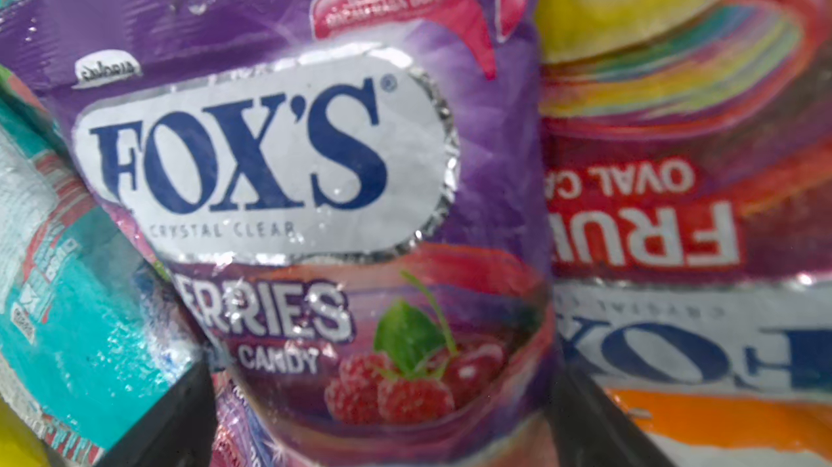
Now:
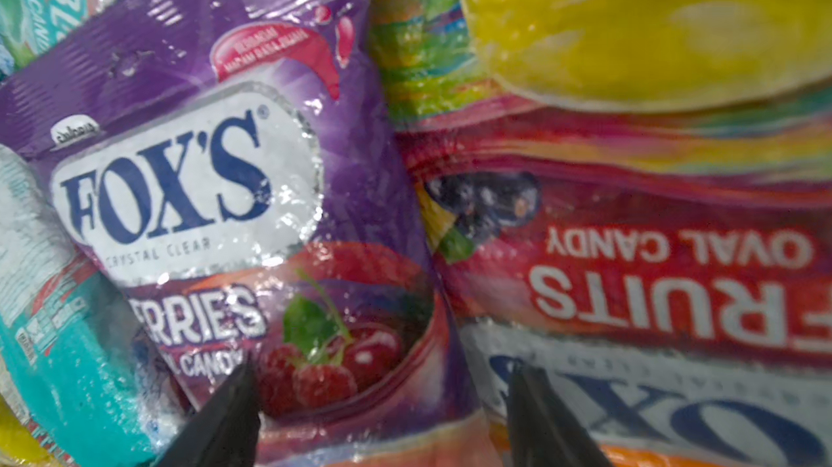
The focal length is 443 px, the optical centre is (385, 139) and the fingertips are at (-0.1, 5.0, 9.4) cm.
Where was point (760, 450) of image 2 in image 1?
[678, 368]
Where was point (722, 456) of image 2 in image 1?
[650, 380]
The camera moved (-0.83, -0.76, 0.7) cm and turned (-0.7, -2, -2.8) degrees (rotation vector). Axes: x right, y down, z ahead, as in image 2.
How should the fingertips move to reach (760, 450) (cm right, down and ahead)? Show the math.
Same point in image 1: (678, 368)
Lens distortion: small
Corrected for the turn = (678, 368) rotated by (0.7, 2, 2.8) degrees = (687, 381)
Shift in x = 687 - 760 = -73 px
Pixels from centre = 687 - 385 = 302 px
Depth = (focal length * move right - pixels from centre * move ahead) / shift = (443 * (-0.83) - 302 * 0.7) / (-73) = (-367.69 - 211.4) / (-73) = -579.09 / (-73) = 7.9 cm
Right of the camera: about 6.8 cm
Down from the camera: about 5.2 cm
Offset = (right, down, depth) - fingertips = (6.8, 5.2, 7.9) - (-0.1, 5.0, 9.4) = (6.9, 0.2, -1.5) cm
Between the fingers? no
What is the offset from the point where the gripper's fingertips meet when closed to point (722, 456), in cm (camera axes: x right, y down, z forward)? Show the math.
Same point in image 1: (650, 380)
Lens distortion: small
Corrected for the turn = (650, 380) rotated by (0.7, 2, 2.8) degrees = (657, 391)
Shift in x = 657 - 722 = -65 px
Pixels from centre = 657 - 385 = 272 px
Depth = (focal length * move right - pixels from centre * move ahead) / shift = (443 * (-0.83) - 272 * 0.7) / (-65) = (-367.69 - 190.4) / (-65) = -558.09 / (-65) = 8.6 cm
Right of the camera: about 6.6 cm
Down from the camera: about 5.8 cm
Offset = (right, down, depth) - fingertips = (6.6, 5.8, 8.6) - (-0.1, 5.0, 9.4) = (6.7, 0.8, -0.8) cm
Between the fingers? no
